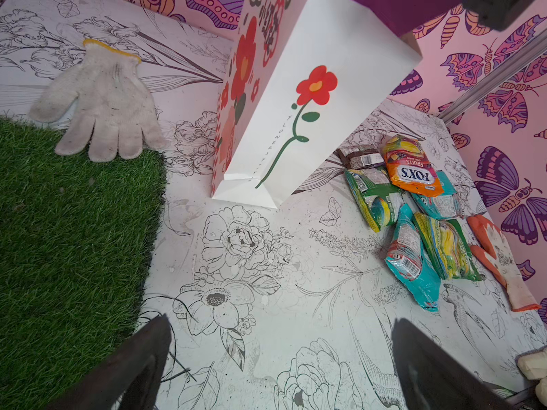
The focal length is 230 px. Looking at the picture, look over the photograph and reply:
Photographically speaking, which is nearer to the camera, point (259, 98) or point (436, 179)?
point (259, 98)

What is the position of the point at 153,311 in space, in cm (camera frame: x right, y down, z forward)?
(-13.7, 11.5, 27.1)

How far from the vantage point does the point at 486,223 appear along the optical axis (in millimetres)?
590

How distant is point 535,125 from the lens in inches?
24.58

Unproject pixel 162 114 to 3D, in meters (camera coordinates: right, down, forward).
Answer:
(-0.181, -0.138, 0.379)

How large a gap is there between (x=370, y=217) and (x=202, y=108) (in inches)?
14.32

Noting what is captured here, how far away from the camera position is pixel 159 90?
0.40m

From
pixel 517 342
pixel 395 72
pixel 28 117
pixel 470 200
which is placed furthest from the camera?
pixel 470 200

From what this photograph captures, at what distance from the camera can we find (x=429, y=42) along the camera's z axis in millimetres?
608

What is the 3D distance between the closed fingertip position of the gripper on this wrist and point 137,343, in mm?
50

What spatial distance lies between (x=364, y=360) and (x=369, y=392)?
0.04 meters

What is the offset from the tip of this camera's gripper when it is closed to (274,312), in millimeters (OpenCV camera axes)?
(-1, 89, 225)

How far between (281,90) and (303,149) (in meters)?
0.08

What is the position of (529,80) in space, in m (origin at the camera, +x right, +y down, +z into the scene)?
(0.744, -0.336, 0.641)

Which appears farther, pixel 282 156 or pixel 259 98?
pixel 282 156

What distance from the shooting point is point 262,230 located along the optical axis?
0.36 meters

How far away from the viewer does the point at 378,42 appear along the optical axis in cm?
16.9

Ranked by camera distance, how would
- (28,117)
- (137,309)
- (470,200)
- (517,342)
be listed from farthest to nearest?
(470,200) > (517,342) > (28,117) > (137,309)

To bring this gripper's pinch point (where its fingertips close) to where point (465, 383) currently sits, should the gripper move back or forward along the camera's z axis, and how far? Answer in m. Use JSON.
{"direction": "back", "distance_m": 0.035}

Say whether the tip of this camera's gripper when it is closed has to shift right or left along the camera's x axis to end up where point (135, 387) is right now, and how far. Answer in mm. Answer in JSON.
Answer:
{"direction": "left", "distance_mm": 50}

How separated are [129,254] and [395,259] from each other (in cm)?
40.0

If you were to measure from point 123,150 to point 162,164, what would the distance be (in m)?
0.05

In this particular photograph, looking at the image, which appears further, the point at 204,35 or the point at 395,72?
the point at 204,35

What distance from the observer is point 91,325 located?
0.786 ft

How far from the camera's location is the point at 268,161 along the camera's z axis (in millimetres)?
283

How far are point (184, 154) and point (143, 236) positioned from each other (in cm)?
13.7

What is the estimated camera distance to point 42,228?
0.830ft
